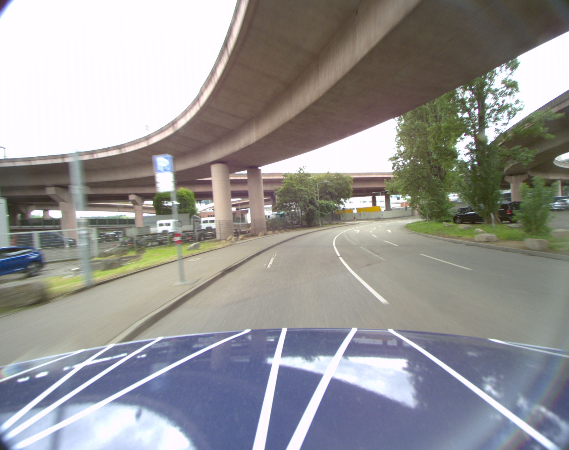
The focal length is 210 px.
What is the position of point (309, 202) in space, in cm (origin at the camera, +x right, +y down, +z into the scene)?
(461, -418, 3795)

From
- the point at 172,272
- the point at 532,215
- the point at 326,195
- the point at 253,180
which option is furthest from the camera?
the point at 326,195

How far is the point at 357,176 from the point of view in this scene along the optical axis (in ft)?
201

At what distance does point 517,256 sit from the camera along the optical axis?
327 inches

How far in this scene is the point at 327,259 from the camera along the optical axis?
8890mm

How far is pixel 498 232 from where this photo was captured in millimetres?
12949

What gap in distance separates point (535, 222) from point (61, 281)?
2318 centimetres

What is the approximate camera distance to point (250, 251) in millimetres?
11552

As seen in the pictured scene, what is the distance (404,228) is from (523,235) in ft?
57.1

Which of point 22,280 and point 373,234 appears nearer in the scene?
point 22,280

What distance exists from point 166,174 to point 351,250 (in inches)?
371

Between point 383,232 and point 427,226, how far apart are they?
4636 mm

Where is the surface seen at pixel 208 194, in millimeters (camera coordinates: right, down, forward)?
(-26268, -10328, 71385)

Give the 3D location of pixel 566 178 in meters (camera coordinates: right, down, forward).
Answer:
(100.68, -16.56, 73.71)

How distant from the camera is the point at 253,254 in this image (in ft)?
33.5

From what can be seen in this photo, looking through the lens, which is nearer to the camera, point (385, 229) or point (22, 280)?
point (22, 280)

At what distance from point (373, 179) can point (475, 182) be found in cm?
5313

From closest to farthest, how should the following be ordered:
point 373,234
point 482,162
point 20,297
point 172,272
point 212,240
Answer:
point 20,297, point 172,272, point 482,162, point 373,234, point 212,240

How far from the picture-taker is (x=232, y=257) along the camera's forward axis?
31.8ft

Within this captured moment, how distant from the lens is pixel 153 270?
7453 millimetres

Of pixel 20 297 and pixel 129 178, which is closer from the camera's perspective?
pixel 20 297

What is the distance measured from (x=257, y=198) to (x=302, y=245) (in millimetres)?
14650

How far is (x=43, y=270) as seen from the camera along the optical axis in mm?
10844
